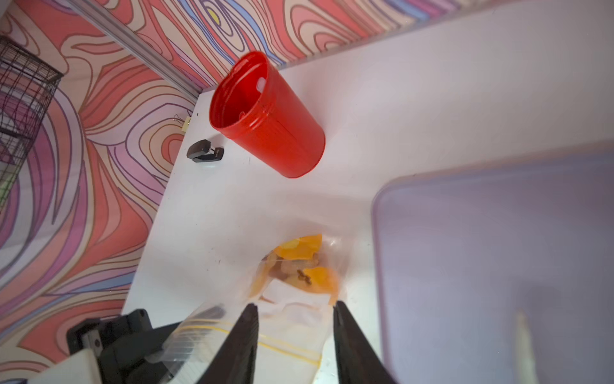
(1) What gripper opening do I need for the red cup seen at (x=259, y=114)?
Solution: Around 9.4 cm
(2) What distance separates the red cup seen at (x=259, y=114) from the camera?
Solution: Around 25.2 cm
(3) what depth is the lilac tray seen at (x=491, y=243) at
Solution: Around 22.1 cm
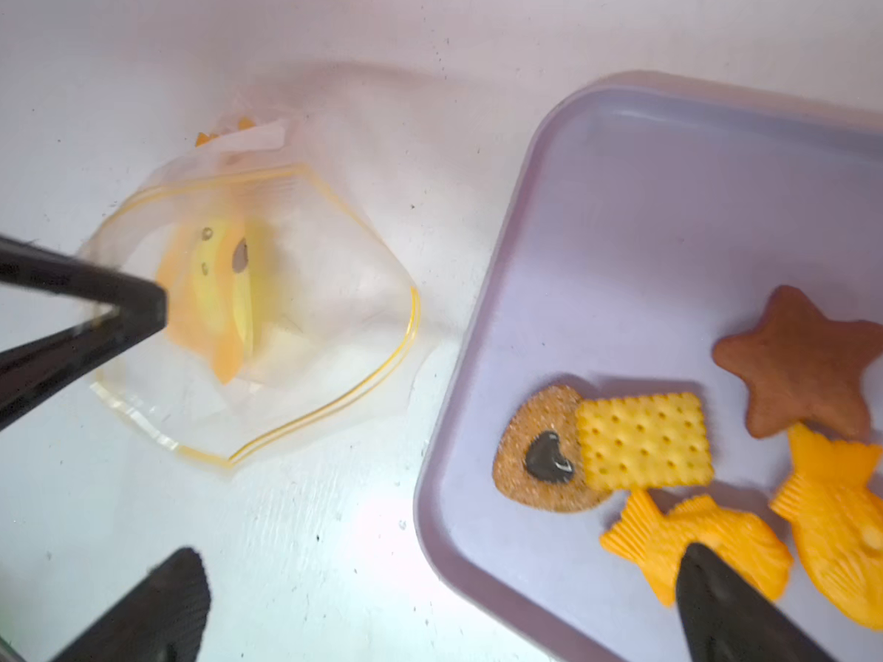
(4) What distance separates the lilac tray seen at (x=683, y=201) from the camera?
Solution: Around 21.5 cm
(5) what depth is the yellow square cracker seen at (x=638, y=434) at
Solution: Around 20.4 cm
